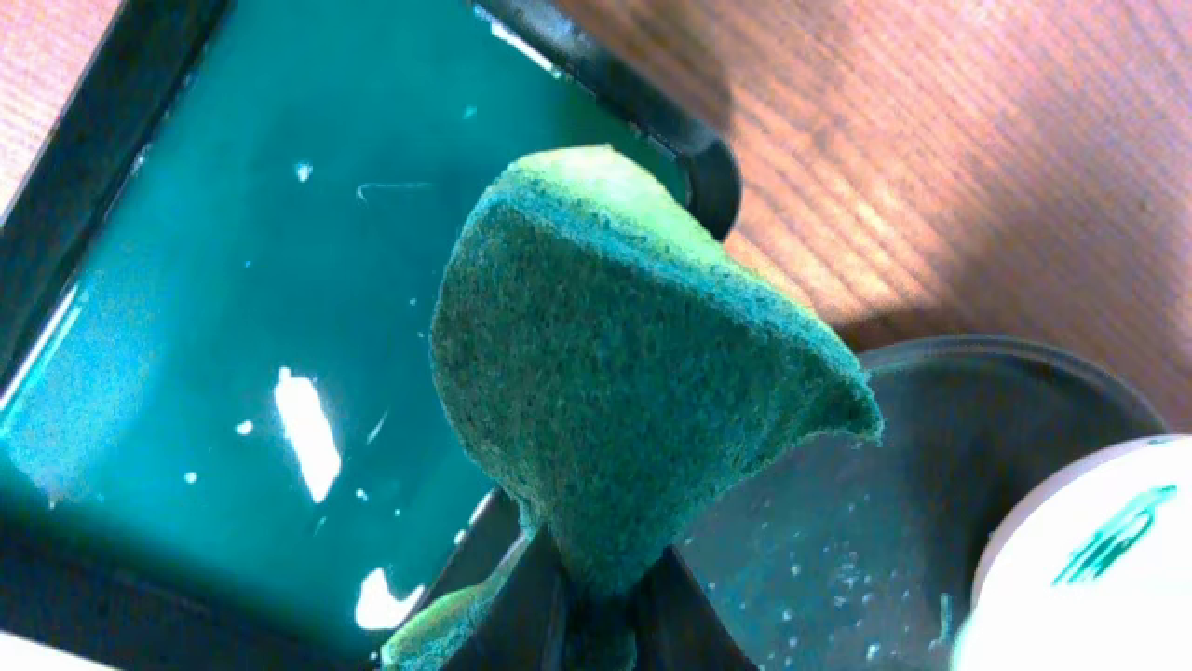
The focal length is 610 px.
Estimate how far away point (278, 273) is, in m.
0.225
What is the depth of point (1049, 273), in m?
0.296
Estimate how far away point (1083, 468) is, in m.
0.288
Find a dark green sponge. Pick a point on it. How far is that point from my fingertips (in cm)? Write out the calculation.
Where the fingertips would meet: pixel (594, 550), depth ≈ 9.5 cm
Dark green sponge: pixel (639, 373), depth ≈ 7.4 cm
Ahead = object depth - fingertip depth = 7.4 - 9.5 = -2.1 cm
Right of the fingertips ≈ 0.6 cm
Down from the fingertips ≈ -2.9 cm
Straight-line distance = sqrt(ahead^2 + right^2 + down^2) = sqrt((-2.1)^2 + 0.6^2 + (-2.9)^2) = 3.6 cm
